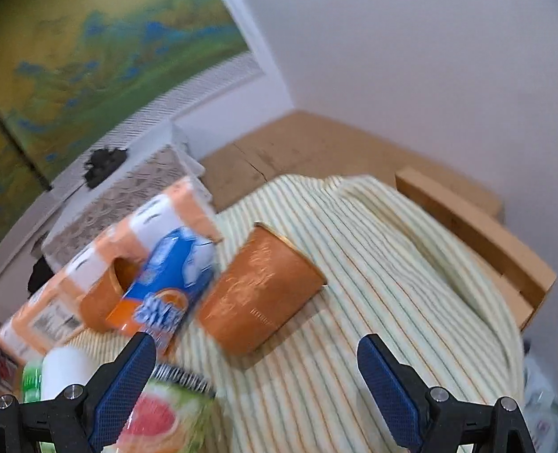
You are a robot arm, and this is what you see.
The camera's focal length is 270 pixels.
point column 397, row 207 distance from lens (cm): 27
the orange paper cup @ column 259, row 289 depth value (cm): 18
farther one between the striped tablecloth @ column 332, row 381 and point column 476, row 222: point column 476, row 222
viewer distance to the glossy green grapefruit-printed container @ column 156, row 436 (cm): 11
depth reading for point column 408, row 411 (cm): 6
